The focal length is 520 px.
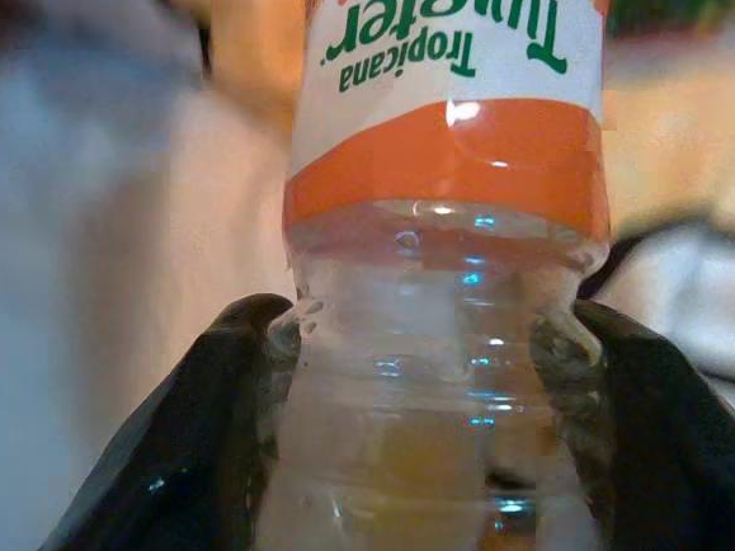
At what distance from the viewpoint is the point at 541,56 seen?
72 mm

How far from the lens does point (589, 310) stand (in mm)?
91

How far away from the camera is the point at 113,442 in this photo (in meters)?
0.06

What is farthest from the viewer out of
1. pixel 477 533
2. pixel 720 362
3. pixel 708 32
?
pixel 708 32

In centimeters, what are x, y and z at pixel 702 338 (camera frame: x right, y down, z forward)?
(6.2, 1.2, 9.3)

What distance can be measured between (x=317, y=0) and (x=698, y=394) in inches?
3.21

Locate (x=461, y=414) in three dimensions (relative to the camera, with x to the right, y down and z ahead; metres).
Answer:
(0.013, 0.019, 0.069)

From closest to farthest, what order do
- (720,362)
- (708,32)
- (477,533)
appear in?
(477,533)
(720,362)
(708,32)

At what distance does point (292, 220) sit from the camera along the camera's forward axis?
0.261 feet

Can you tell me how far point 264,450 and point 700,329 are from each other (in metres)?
0.08

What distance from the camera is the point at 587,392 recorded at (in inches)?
2.94

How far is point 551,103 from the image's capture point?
7.2 cm

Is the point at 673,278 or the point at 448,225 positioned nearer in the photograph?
the point at 448,225

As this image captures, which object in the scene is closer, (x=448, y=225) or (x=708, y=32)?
(x=448, y=225)

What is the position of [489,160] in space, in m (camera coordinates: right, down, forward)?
(0.016, -0.015, 0.068)

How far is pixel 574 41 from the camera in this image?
0.07 meters

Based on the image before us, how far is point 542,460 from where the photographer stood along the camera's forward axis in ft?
0.23

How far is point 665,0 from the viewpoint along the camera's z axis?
0.15 meters

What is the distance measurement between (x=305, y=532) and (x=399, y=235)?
0.137 ft

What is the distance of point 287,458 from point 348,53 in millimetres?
59
